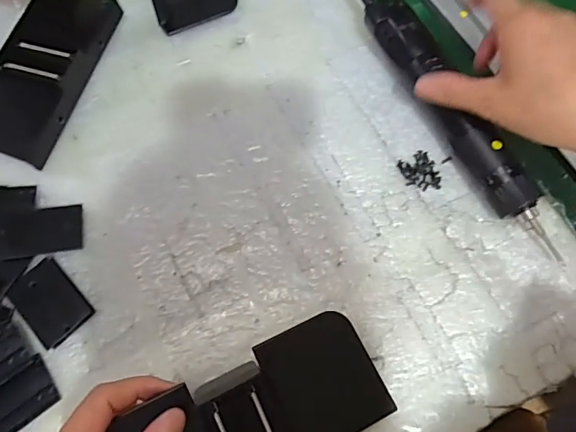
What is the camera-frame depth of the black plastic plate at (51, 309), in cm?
31.2
